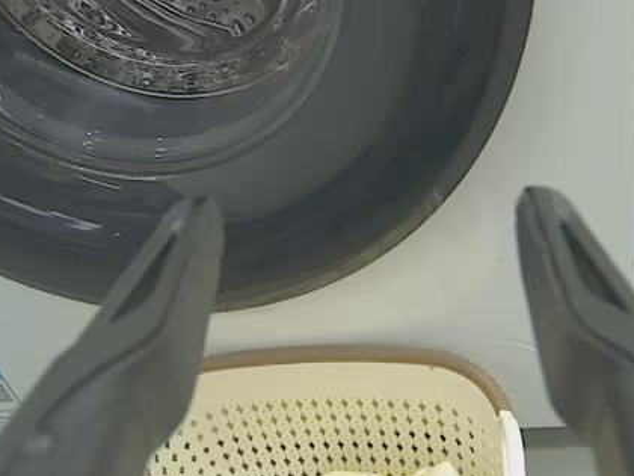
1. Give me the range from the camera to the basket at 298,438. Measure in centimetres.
63.0 cm
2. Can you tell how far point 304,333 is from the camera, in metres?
0.586 m
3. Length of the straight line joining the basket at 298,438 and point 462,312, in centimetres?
17.7 cm
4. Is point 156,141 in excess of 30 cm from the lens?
yes
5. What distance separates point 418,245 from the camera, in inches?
20.2 in
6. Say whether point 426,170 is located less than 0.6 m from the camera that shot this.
yes
